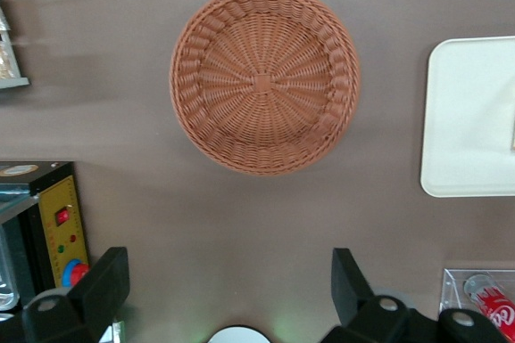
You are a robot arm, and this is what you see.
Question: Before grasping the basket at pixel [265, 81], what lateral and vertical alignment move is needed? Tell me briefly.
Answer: I'd say 26 millimetres right and 84 millimetres up.

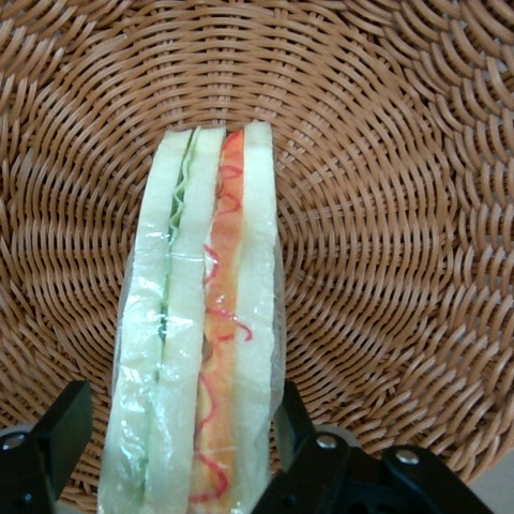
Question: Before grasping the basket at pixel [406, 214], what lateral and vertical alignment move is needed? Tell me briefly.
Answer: I'd say 101 millimetres right and 69 millimetres up.

